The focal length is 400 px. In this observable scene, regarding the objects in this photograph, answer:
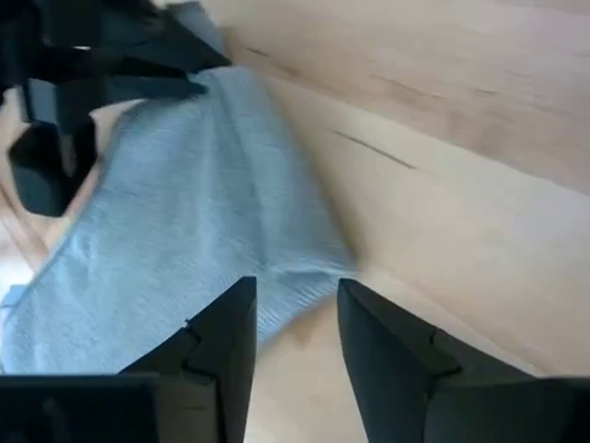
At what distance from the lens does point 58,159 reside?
0.200 metres

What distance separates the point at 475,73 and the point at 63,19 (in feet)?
0.488

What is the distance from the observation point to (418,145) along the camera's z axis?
13.6 cm

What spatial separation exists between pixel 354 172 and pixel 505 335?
2.74 inches

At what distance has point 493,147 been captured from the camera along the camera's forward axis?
12.4cm

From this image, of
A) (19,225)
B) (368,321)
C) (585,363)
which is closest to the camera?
(368,321)

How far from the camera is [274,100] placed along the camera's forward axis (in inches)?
6.78

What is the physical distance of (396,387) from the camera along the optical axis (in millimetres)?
71

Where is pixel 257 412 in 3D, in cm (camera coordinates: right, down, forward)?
(-1.5, 7.6, 15.6)

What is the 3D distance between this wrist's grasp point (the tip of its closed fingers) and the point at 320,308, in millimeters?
41

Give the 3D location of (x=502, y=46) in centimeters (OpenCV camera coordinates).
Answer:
(6.3, -5.3, 12.6)

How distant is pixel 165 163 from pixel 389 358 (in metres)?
0.160

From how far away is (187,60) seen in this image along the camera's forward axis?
178mm

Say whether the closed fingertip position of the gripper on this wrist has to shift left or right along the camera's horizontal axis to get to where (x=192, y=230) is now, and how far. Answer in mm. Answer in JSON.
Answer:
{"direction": "left", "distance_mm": 49}

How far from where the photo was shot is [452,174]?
12.9 cm

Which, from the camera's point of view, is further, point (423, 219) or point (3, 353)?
point (3, 353)

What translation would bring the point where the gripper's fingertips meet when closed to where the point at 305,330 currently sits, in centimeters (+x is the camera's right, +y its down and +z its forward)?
(0.3, 2.1, 4.0)

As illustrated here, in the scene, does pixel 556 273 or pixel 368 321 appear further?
pixel 556 273

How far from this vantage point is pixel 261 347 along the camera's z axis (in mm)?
160

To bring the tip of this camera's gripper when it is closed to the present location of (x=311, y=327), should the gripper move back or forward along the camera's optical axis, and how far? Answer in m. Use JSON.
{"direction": "forward", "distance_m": 0.039}

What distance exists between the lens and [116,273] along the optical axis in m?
0.212

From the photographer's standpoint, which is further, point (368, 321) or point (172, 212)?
point (172, 212)

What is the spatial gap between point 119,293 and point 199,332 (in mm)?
160

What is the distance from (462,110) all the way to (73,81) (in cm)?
15.4

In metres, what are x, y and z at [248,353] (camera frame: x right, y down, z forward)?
(-0.010, 0.029, 0.085)

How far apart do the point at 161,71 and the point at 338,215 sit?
10.8 cm

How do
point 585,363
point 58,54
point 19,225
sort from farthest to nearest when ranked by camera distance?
point 19,225
point 58,54
point 585,363
